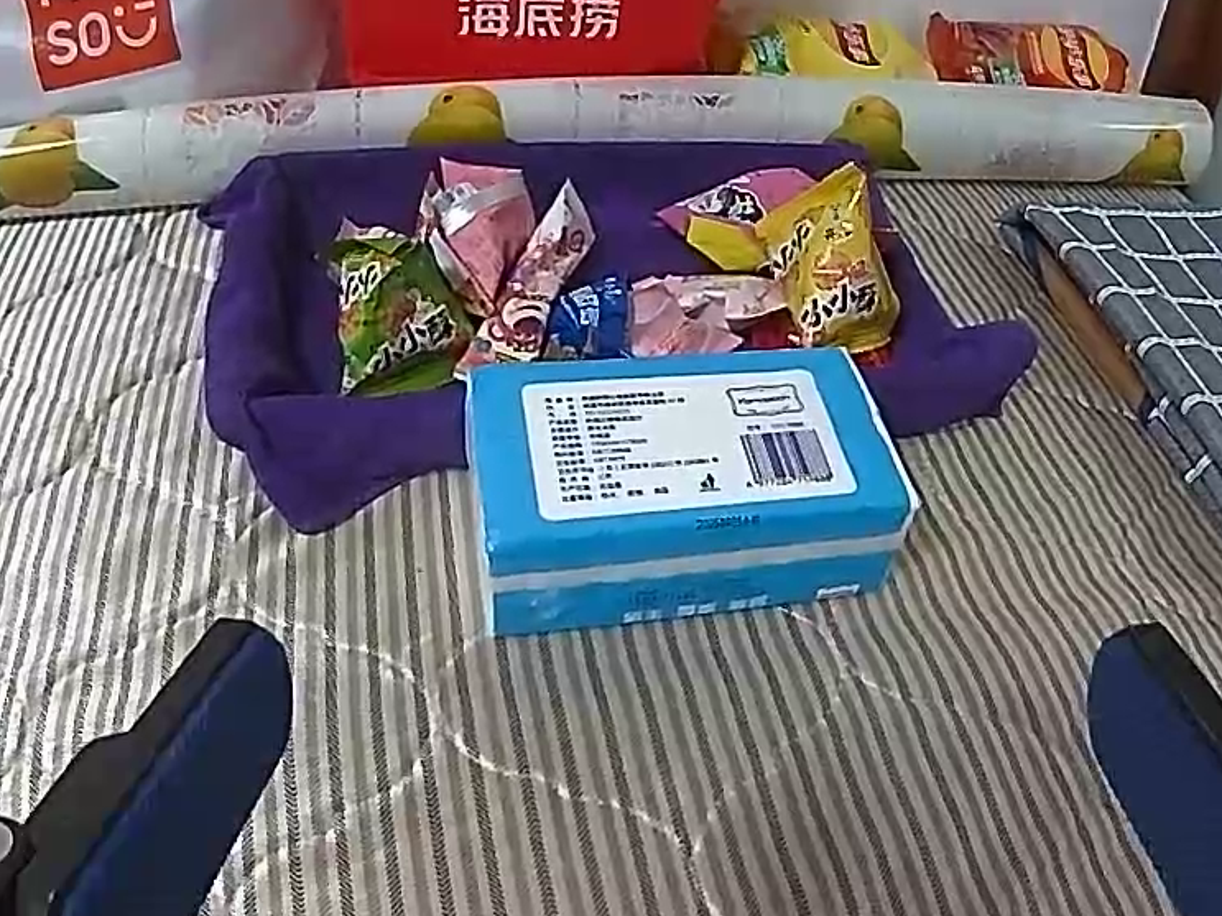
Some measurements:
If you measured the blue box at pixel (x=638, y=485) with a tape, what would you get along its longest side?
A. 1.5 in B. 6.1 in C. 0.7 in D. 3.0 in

B.

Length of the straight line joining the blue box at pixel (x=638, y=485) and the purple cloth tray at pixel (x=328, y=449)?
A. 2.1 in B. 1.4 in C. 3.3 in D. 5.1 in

D.

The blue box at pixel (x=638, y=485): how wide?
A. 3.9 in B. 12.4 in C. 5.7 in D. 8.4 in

A.

